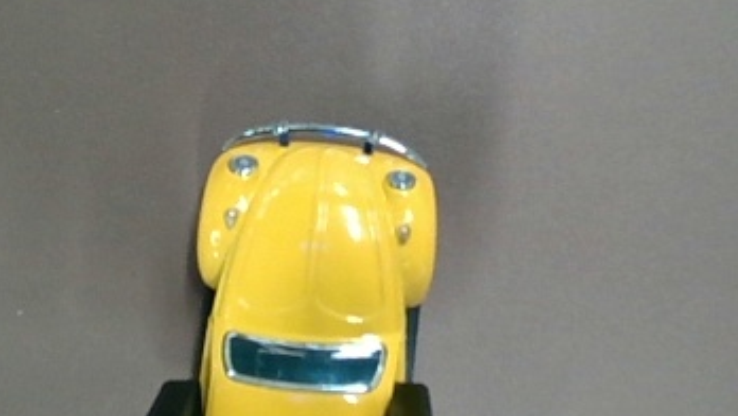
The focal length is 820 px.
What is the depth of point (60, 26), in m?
0.18
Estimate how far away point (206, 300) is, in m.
0.18
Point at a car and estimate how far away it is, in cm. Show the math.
Location: (308, 353)
Edge pixels: (199, 377), (394, 386)
Size in pixels = sqrt((394 - 199)^2 + (386 - 377)^2) = 195 px
True size: about 3.5 cm
Depth = focal length * true size / size in pixels = 820 * 3.5 / 195 = 14.7 cm
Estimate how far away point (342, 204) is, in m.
0.15
